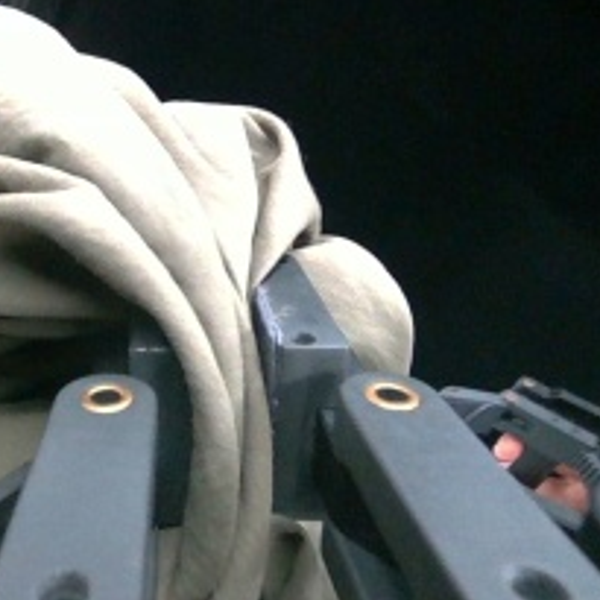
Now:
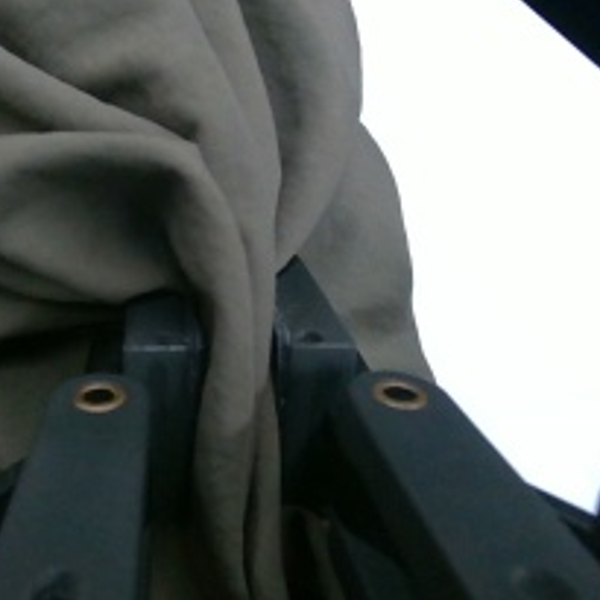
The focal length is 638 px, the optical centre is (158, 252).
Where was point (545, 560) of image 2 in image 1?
on the gripper
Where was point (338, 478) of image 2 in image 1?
on the gripper
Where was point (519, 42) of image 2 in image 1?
hidden
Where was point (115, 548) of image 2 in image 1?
on the gripper
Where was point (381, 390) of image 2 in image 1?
on the gripper
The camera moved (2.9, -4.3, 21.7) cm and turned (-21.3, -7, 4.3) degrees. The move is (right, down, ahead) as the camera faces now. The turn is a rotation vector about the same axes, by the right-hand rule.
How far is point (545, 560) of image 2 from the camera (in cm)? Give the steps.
Match in image 1: it moves with the camera, so can't triangulate
Estimated depth ≈ 4.7 cm
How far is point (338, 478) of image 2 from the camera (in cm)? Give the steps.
Match in image 1: it moves with the camera, so can't triangulate
Estimated depth ≈ 7.4 cm
